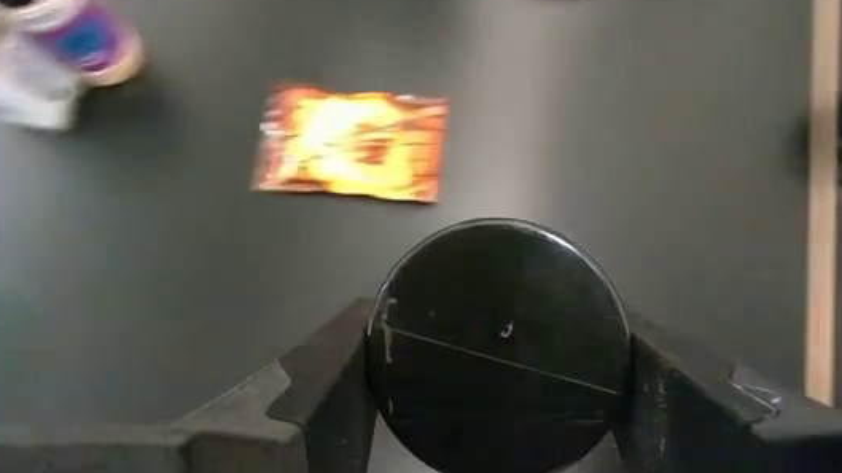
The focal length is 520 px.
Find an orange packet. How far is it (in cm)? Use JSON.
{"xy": [350, 144], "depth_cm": 34.8}
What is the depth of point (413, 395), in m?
0.09
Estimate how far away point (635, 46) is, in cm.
38.8
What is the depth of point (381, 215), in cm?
34.9
